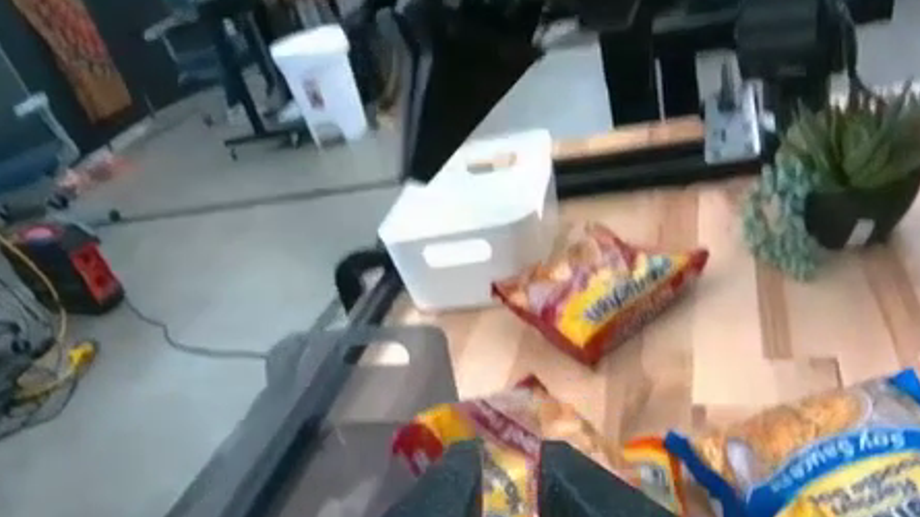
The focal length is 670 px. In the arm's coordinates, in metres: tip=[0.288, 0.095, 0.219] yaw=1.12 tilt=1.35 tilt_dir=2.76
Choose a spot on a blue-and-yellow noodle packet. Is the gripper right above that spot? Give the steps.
Blue-and-yellow noodle packet: pixel (867, 487)
Spot straight below the gripper: below the image
Offset right in the image ≈ 0.138 m
Offset up in the image ≈ 0.148 m
Image right, in the arm's axes = (cos(yaw), sin(yaw)) = (cos(1.12), sin(1.12)) = (0.436, 0.900)
Image up, in the arm's axes = (-sin(yaw), cos(yaw)) = (-0.900, 0.436)
Move = offset right × image right + offset up × image up = 0.138 × (0.436, 0.900) + 0.148 × (-0.900, 0.436) = (-0.073, 0.189) m
Goal = tip + move = (0.288, 0.095) + (-0.073, 0.189) = (0.215, 0.284) m
Distance to move = √((-0.073)² + 0.189²) = 0.203 m
Lined up (within 0.02 m)? 0.203 ≥ 0.02, so no
